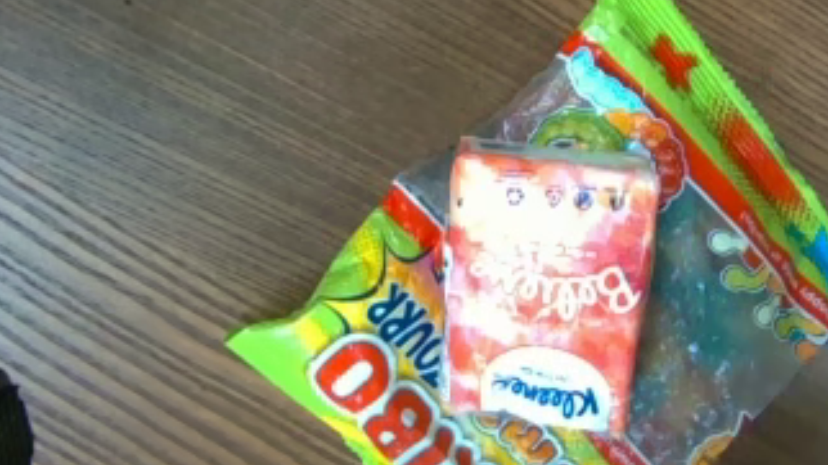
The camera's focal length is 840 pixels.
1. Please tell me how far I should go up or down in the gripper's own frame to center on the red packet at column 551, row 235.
Down by 4.6 centimetres.
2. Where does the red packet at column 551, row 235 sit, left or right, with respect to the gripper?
Right.
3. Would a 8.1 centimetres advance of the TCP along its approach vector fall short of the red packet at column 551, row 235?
Yes.
